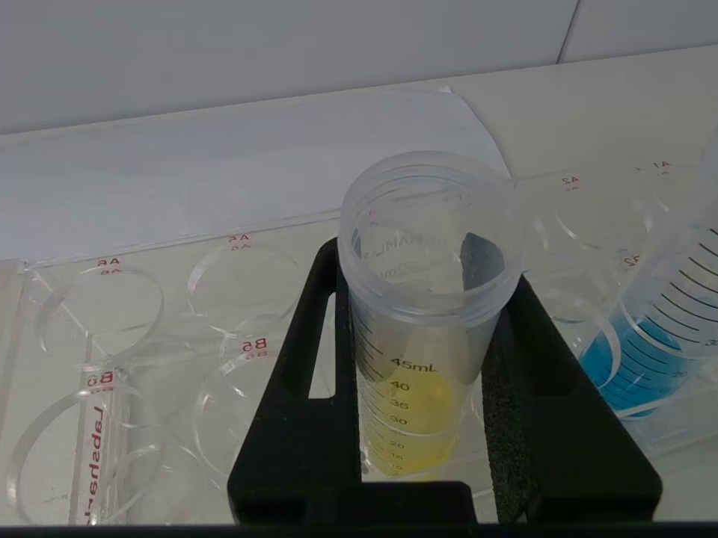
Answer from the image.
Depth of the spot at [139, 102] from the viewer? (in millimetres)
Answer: 293 millimeters.
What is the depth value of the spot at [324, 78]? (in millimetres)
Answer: The depth is 307 millimeters.
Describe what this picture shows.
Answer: A black gripper holds an open, clear plastic tube over a transparent rack with round holes on a light surface, with another tube to the right.
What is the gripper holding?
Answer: A clear plastic tube
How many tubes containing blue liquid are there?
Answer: One
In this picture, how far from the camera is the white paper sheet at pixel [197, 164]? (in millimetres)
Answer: The depth is 266 millimeters.
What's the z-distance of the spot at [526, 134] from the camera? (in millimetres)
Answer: It's roughly 287 millimeters from the lens.
